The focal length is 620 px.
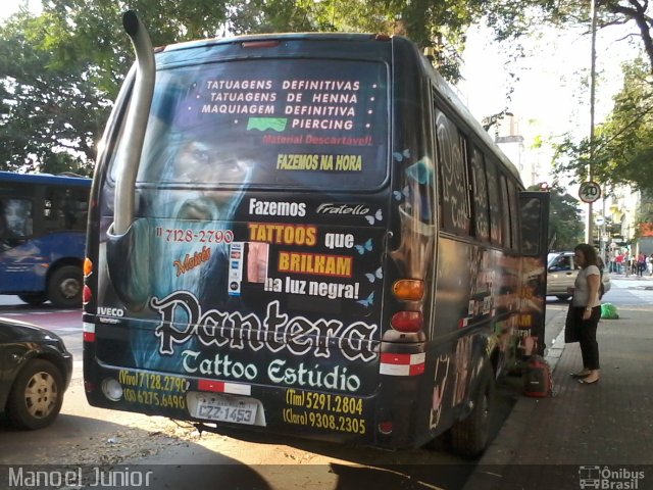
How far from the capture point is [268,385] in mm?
3508

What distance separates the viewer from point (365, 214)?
3.37 meters

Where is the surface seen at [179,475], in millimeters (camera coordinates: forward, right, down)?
(4320, -1025, 1600)

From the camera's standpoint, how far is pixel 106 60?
825 cm

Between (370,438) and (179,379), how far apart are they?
1.18 metres

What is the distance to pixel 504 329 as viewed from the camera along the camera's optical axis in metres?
6.03

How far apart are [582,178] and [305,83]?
11.5 meters

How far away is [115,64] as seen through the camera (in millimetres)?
8617

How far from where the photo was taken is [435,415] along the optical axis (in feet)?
12.0

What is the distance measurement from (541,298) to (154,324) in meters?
5.66

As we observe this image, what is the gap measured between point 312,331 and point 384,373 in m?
0.45

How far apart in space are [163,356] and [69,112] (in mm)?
24522

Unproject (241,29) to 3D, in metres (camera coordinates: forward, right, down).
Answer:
(10.77, -1.48, -3.74)

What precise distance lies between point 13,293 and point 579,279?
11.2 m

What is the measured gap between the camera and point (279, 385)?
349 centimetres

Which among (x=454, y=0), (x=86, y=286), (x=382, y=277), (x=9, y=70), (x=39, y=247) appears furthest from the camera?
(x=9, y=70)

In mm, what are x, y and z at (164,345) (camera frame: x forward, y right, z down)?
(3719, -968, 602)

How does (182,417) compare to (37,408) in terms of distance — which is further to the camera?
(37,408)

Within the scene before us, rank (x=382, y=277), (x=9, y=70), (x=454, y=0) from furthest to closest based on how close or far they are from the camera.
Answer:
(x=9, y=70) → (x=454, y=0) → (x=382, y=277)

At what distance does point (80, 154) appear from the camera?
27281 mm

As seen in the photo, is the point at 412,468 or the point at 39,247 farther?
the point at 39,247

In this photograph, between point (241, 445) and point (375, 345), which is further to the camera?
point (241, 445)

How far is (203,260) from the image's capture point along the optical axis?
12.0ft
